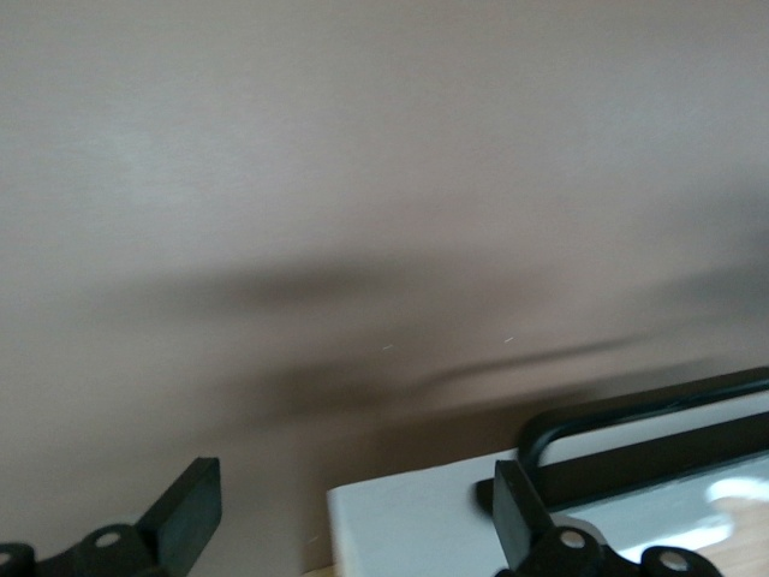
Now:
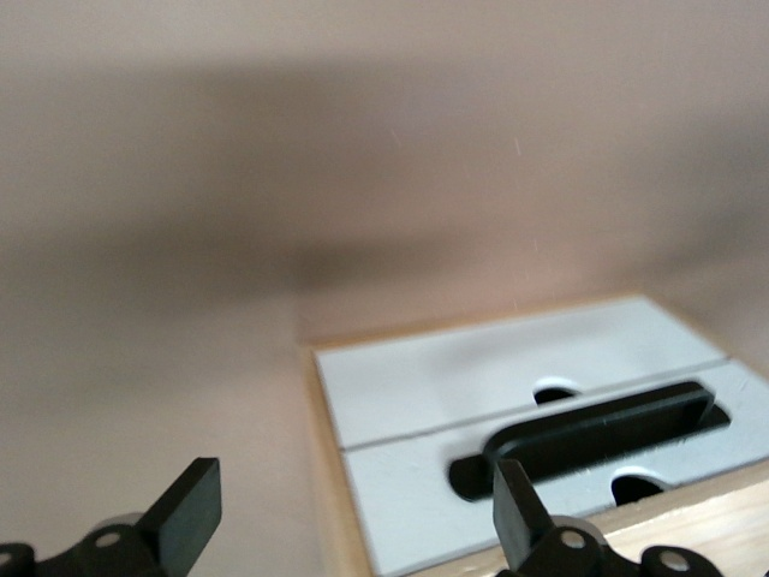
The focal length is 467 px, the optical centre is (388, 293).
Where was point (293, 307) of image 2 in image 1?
[303, 534]
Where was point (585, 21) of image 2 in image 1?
[552, 237]
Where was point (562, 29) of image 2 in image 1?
[533, 246]
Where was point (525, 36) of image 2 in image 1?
[501, 256]
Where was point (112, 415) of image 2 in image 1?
out of view
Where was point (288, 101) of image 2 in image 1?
[291, 335]
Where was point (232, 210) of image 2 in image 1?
[239, 440]
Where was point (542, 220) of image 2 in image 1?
hidden
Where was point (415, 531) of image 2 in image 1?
out of view
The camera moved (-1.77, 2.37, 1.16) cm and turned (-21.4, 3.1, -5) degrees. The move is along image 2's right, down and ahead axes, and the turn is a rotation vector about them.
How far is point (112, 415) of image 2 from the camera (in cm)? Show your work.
Match in image 1: out of view, so can't triangulate
Depth by eye ≈ 35.6 cm
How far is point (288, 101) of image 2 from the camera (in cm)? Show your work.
Match in image 1: (291, 335)
Lens distortion: small
Without the rotation = (291, 335) rotated by (21.4, -3.1, 5) degrees = (264, 146)
Parallax in y = 146 - 101 = 45 px
Pixels from centre = 146 - 293 = -147 px
Depth = (focal length · move down - pixels from centre · move ahead) / parallax = (467 · 2.37 - (-147) · 1.16) / 45 = (1106.79 - (-170.52)) / 45 = 1277.31 / 45 = 28.4 cm
